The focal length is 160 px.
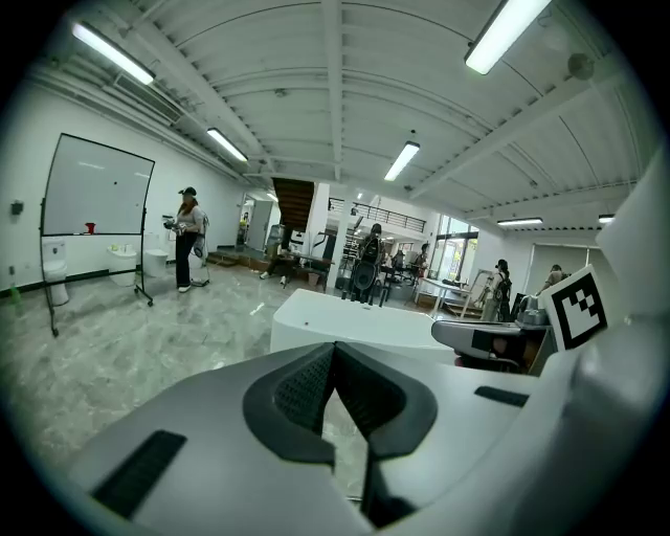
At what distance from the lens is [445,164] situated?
2.279 metres

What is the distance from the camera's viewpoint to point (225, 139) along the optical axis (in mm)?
2048

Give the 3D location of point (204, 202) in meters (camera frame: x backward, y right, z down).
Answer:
(-3.402, -3.536, -1.718)

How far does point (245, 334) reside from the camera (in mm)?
1549

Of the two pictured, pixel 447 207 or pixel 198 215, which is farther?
pixel 447 207

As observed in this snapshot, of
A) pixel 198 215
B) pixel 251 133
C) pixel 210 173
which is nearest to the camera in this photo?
pixel 198 215

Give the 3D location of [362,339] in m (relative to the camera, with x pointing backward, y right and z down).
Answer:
(-0.984, 0.179, 0.488)

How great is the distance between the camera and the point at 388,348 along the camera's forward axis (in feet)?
3.213

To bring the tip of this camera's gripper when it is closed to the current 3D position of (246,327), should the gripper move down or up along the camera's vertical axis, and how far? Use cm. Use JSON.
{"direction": "down", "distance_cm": 67.8}

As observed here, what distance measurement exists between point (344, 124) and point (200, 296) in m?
3.506

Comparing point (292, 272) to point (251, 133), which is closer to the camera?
point (251, 133)

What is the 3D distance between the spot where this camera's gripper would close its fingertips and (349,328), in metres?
1.078

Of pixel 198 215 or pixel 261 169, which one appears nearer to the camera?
pixel 198 215

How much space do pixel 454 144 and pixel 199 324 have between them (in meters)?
4.201

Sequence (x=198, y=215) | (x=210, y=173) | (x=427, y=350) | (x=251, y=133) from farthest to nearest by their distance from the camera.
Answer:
(x=210, y=173), (x=251, y=133), (x=198, y=215), (x=427, y=350)

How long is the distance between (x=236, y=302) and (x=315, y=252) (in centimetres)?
286.7

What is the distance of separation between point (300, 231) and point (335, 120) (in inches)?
145.13

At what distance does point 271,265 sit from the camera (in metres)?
3.856

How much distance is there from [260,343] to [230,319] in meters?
0.592

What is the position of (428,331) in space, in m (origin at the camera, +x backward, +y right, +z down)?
(-1.280, 0.857, 0.604)

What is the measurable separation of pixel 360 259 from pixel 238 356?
2205 mm

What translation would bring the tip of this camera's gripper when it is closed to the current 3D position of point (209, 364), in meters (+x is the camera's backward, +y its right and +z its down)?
(-0.877, -1.054, 0.772)

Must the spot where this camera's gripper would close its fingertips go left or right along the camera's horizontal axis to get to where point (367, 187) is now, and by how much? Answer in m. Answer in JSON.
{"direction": "right", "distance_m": 0.870}

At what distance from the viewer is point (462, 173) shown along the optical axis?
234.3 cm

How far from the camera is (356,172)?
3675 mm

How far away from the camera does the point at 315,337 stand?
98.1 centimetres

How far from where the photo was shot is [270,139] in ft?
8.750
